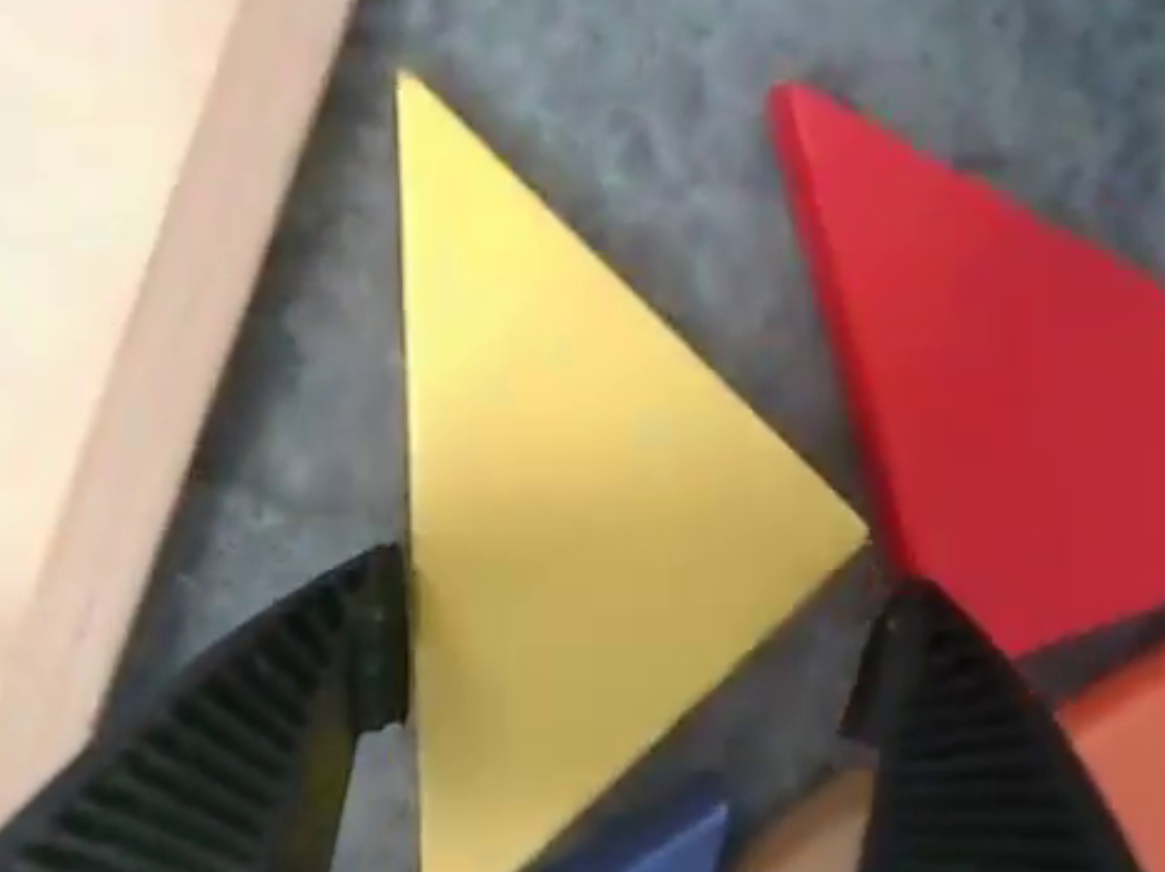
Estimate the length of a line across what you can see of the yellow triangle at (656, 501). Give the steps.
Actual size ≈ 4.6 cm
Opposite edges: (412, 509), (839, 496)
Size in pixels = √((839 − 412)² + (509 − 496)²) = 427 px
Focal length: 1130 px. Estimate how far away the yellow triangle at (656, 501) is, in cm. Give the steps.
Depth = focal length × actual size ÷ size in pixels = 1130 × 4.6 ÷ 427 = 12.2 cm
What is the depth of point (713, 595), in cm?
12.0
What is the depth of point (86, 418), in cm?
12.2
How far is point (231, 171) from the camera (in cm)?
11.3
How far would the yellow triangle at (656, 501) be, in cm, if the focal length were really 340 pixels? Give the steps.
Depth = focal length × actual size ÷ size in pixels = 340 × 4.6 ÷ 427 = 3.7 cm
